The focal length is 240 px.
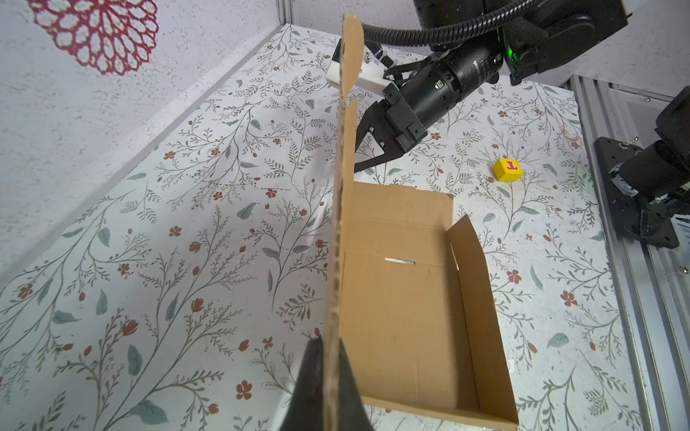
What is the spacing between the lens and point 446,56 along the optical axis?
0.25m

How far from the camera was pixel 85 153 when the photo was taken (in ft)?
1.18

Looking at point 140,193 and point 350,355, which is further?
point 140,193

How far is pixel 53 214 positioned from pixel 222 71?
1.259ft

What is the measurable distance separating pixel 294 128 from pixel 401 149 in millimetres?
228

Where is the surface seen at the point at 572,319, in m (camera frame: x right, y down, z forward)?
(0.289, 0.118, 0.285)

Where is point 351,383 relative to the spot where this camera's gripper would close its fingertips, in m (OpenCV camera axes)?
(0.007, -0.005, -0.026)

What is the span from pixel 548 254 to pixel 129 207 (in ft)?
1.94

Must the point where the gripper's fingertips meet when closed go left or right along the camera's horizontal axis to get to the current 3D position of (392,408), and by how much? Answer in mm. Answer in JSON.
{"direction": "right", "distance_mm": 53}

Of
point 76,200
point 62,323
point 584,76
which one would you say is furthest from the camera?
point 584,76

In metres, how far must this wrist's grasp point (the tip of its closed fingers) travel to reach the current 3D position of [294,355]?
0.19

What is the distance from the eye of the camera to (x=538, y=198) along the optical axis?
1.230ft

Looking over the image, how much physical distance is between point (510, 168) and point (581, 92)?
1.155ft

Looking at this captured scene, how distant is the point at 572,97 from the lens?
515mm

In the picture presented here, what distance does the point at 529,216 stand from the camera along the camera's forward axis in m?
0.36

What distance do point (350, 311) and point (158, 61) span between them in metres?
0.50

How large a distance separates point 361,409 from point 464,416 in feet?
0.70

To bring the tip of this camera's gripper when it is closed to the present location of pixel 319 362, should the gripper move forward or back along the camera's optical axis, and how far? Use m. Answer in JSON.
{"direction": "back", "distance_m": 0.018}

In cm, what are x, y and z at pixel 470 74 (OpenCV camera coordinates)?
(14.6, -13.3, 24.6)

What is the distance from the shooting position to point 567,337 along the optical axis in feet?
0.90

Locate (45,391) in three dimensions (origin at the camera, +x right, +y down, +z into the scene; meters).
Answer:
(-0.285, 0.169, 0.242)

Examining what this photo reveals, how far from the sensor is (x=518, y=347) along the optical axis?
10.56 inches

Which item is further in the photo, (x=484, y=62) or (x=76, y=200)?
(x=76, y=200)

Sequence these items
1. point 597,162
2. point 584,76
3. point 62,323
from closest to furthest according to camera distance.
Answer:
point 62,323 → point 597,162 → point 584,76

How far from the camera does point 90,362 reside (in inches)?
10.04

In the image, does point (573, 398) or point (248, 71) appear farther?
point (248, 71)

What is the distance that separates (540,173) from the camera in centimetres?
40.2
